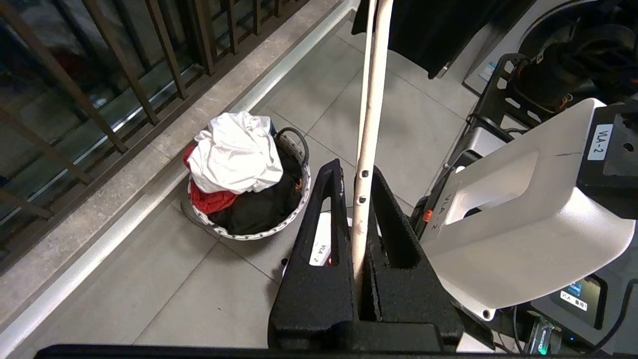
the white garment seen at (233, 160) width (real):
247 mm
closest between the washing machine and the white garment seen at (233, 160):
The white garment
